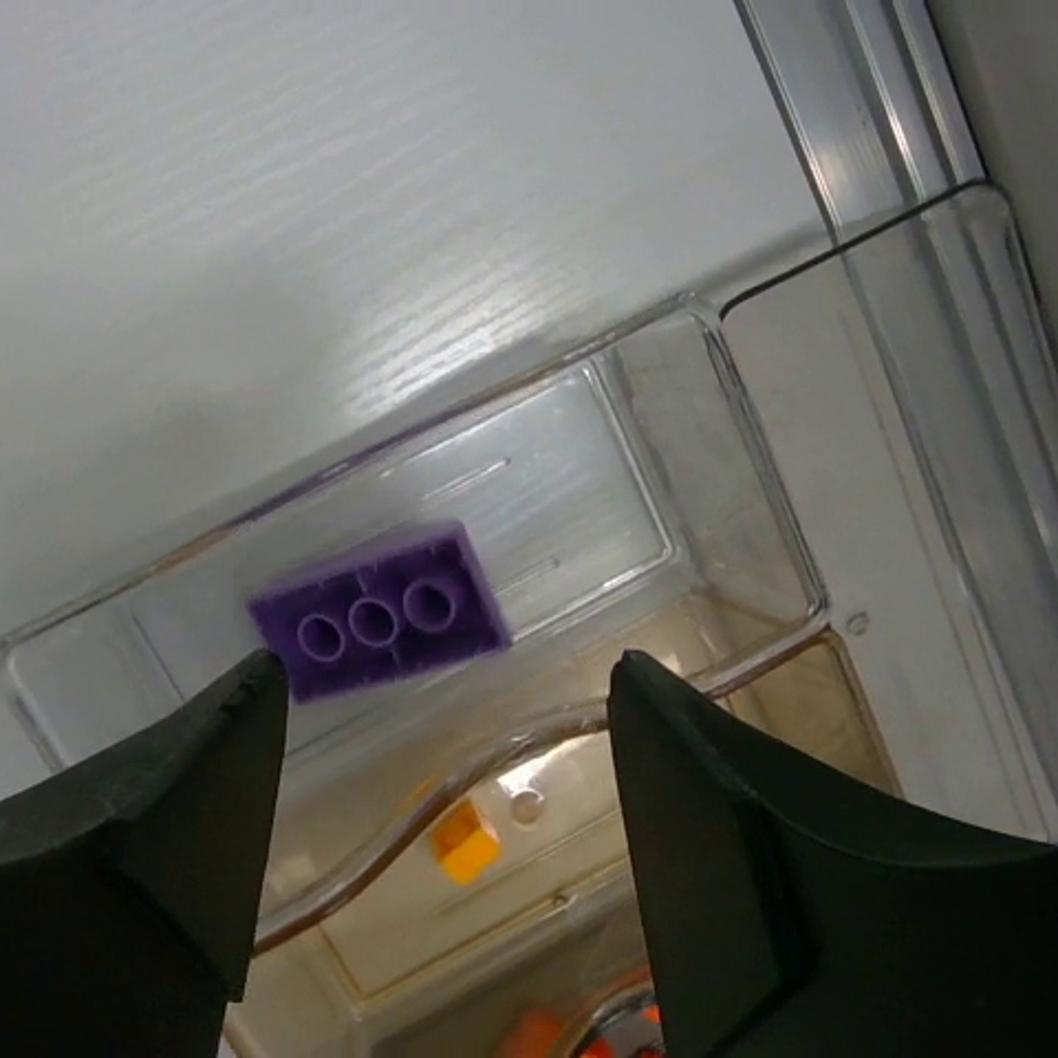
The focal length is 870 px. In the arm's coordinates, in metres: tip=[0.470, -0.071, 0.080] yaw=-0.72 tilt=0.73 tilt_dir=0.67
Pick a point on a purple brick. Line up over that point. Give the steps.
Purple brick: at (395, 607)
Spot straight below the gripper: (406, 598)
Offset right in the picture: about -0.003 m
Offset up in the picture: about -0.003 m
Picture right, in the arm's axes = (cos(yaw), sin(yaw)) = (cos(-0.72), sin(-0.72)) = (0.752, -0.659)
Picture up, in the arm's axes = (-sin(yaw), cos(yaw)) = (0.659, 0.752)
Move = offset right * picture right + offset up * picture up = -0.003 * (0.752, -0.659) + (-0.003) * (0.659, 0.752) = (-0.004, 0.000) m
Target = tip + move = (0.470, -0.071) + (-0.004, 0.000) = (0.466, -0.071) m
Length of the move = sqrt((-0.004)^2 + 0.000^2) = 0.004 m
Lined up before moving (within 0.02 m)? 0.004 < 0.02, so yes
